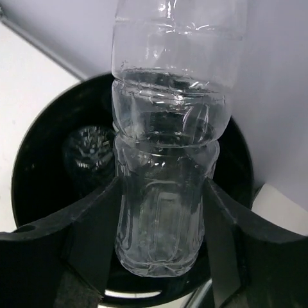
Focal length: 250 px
- real distance the lilac wall at [306, 96] to pixel [276, 65] (mm): 46
- distance camera to the bin at [40, 170] (mm): 215
- pixel [1, 58] distance to camera (mm): 514
- pixel [53, 148] observed depth (mm): 228
- nearer to lens (the bottle at [165, 148] / the lilac wall at [306, 96]): bottle
- 3D dist the bin at [40, 170] to the bottle at [165, 148] (mm): 125
- pixel [201, 156] depth estimate (mm): 147
